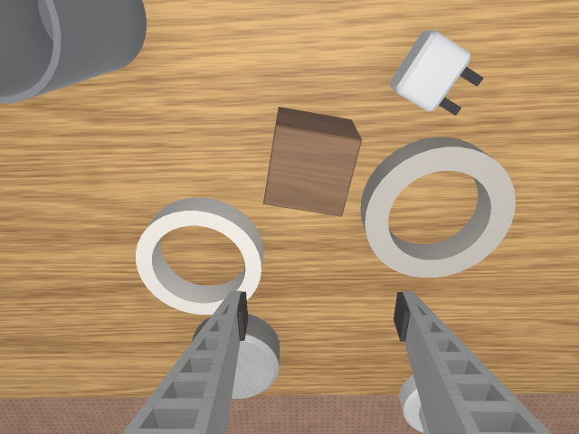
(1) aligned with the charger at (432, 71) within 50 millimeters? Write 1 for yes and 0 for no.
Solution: 0
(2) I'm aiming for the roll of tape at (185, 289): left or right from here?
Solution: left
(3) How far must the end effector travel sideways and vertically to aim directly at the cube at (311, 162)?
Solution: left 2 millimeters / up 32 millimeters
